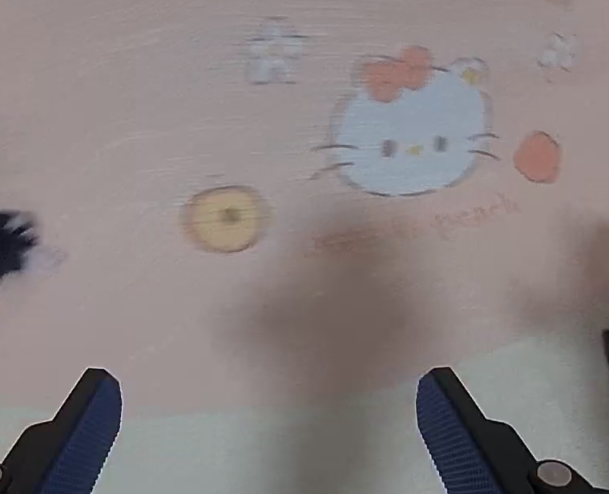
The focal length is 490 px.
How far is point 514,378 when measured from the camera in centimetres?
37.9

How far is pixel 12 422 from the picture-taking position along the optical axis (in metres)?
0.305

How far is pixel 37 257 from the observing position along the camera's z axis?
38.7 centimetres

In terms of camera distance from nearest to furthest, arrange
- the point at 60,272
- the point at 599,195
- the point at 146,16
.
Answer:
the point at 146,16, the point at 60,272, the point at 599,195

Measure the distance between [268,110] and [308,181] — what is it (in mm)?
75

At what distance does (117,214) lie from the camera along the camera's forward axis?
0.406m

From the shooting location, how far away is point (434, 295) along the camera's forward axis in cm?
41.8

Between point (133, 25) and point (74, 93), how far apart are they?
0.072 m

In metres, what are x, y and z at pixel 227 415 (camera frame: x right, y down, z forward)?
(-0.055, 0.122, 0.338)

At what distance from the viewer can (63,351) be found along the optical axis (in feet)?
1.139

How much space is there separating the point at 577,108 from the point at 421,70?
20.9 cm

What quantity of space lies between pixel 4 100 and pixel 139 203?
0.484 ft

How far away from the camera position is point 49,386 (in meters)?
0.328

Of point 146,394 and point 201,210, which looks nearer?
point 146,394

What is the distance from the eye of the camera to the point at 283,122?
0.398 meters

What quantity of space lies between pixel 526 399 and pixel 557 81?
31.3 centimetres

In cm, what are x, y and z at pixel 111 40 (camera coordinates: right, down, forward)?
(-14.0, -15.3, 32.0)

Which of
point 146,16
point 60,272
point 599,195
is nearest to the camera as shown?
point 146,16

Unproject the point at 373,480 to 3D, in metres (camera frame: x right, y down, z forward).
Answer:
(0.051, 0.166, 0.320)

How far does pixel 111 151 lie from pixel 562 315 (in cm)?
43.1

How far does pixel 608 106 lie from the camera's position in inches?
18.53

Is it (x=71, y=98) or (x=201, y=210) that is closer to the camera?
(x=71, y=98)
